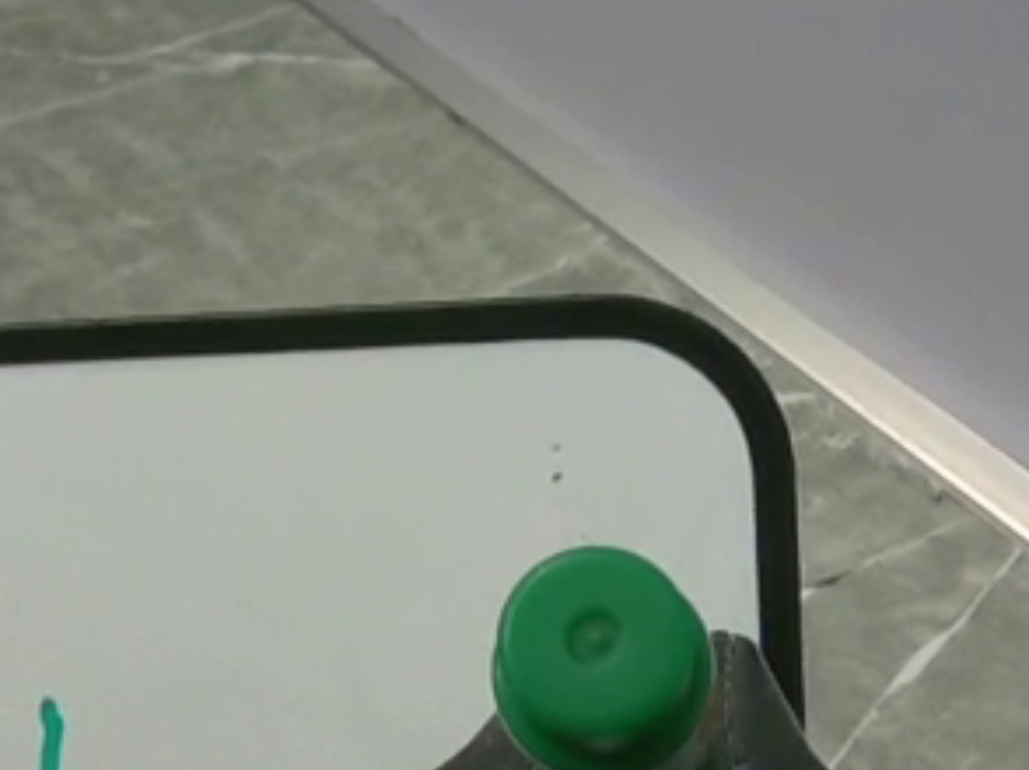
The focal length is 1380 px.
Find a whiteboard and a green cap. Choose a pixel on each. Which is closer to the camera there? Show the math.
Whiteboard: pixel (54, 610), depth ≈ 19.5 cm
Green cap: pixel (596, 649), depth ≈ 9.2 cm
Depths: 9.2 < 19.5
Closer: green cap
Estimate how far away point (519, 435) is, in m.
0.192
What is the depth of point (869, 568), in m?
0.394
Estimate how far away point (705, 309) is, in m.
0.469
